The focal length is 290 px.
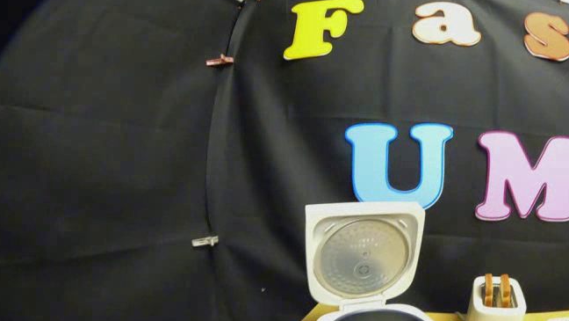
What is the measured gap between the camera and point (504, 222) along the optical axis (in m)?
0.615

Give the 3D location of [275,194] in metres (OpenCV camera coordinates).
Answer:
(-0.033, 0.130, 0.956)

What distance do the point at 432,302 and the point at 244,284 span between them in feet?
2.304

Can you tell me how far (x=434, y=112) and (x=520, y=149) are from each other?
0.300 metres

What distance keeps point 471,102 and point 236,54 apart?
899 millimetres

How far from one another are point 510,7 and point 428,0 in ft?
1.036

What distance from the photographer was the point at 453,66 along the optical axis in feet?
2.424

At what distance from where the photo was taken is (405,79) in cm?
80.3

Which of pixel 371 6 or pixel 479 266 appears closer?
pixel 479 266

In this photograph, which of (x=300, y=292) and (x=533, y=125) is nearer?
(x=533, y=125)

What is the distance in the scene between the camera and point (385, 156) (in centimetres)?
81.0

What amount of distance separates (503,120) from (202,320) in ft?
4.292

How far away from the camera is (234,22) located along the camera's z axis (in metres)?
1.120

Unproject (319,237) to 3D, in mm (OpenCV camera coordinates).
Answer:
(62, 163, 509)

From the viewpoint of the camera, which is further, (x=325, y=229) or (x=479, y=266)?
(x=479, y=266)

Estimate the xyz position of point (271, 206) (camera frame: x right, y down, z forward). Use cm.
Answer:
(-4.7, 17.6, 96.4)

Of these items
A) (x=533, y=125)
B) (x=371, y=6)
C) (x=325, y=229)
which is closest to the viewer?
(x=325, y=229)

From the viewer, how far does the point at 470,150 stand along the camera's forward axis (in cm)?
69.9

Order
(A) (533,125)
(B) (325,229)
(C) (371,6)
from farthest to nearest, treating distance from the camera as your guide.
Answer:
(C) (371,6) → (A) (533,125) → (B) (325,229)

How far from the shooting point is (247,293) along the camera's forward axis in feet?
3.259

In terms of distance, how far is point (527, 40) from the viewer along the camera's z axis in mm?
605

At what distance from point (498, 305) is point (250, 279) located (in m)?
0.857

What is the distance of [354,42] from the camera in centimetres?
88.4
